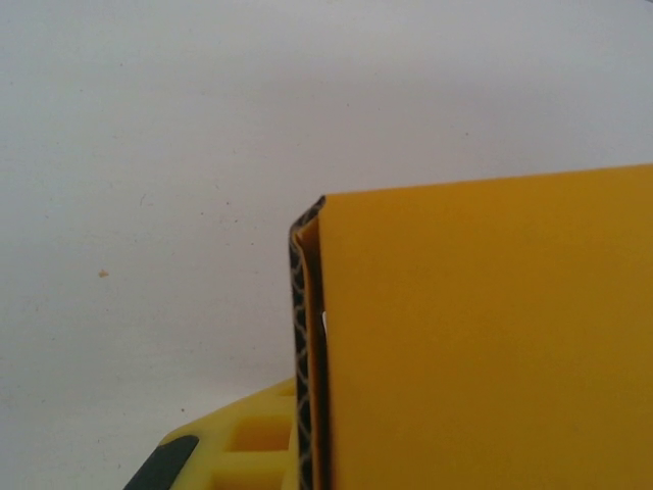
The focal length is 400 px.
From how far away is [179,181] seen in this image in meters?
0.18

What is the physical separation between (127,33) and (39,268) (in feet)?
0.41

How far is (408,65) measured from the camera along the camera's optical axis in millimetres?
260

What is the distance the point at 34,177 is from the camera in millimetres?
160

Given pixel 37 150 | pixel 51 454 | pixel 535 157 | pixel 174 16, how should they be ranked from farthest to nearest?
pixel 535 157
pixel 174 16
pixel 37 150
pixel 51 454

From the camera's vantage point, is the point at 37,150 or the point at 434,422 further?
the point at 37,150

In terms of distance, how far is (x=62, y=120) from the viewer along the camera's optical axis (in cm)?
17.1

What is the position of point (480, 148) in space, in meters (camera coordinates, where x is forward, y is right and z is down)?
(0.257, 0.101, -0.062)

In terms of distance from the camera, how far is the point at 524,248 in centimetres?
6.1

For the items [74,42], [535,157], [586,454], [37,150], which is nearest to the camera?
[586,454]

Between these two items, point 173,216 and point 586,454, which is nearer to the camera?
point 586,454

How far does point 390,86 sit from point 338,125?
0.171 feet

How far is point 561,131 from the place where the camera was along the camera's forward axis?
29.6 centimetres

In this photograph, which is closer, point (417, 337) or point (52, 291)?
point (417, 337)

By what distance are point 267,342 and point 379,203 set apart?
121 mm

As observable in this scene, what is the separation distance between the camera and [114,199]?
168 mm

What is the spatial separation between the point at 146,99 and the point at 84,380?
12.6cm

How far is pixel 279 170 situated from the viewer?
0.656 ft

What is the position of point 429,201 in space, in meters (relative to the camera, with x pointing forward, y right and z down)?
(0.063, 0.017, -0.007)

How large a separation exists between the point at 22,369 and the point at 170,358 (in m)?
0.05

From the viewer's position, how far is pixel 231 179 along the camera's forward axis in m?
0.19

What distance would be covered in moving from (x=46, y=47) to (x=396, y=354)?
21.1 centimetres

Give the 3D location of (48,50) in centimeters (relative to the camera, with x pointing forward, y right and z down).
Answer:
(18.0, -12.5, -8.8)
